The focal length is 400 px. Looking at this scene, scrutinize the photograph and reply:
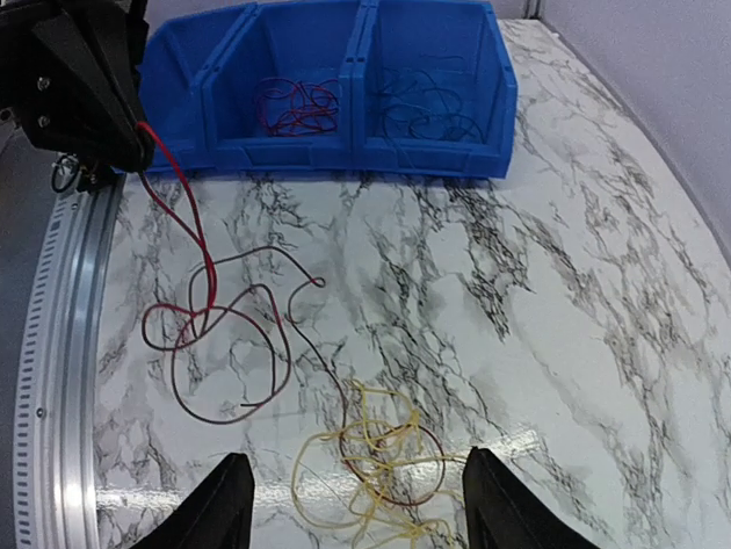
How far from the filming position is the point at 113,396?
0.31 metres

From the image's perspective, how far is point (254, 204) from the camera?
16.03 inches

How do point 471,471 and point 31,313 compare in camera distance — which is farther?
point 31,313

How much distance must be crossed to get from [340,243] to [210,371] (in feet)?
0.55

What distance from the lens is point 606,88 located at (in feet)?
1.61

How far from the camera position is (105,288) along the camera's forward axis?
1.226 ft

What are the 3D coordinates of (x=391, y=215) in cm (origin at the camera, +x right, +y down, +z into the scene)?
(2.6, -5.8, 38.9)

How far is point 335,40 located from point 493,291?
39.1 cm

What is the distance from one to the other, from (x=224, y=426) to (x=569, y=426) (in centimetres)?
28.1

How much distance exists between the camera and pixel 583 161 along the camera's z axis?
0.41m

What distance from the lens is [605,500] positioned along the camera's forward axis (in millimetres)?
247

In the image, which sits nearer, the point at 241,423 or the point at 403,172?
the point at 241,423

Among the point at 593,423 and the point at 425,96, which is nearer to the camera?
the point at 593,423

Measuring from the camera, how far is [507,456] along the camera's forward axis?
275 millimetres

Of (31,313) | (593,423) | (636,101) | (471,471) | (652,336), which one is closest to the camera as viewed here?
(471,471)

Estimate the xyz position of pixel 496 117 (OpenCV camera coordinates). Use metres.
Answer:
(0.130, -0.155, 0.363)

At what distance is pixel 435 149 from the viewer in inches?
14.12

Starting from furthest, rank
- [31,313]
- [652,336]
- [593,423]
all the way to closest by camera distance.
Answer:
1. [31,313]
2. [652,336]
3. [593,423]

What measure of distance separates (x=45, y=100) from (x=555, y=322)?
387 millimetres

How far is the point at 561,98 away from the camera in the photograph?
475 mm

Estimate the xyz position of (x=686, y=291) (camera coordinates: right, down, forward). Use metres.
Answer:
(0.337, 0.019, 0.327)

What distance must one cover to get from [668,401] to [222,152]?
497 millimetres

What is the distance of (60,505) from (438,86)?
64.9 cm
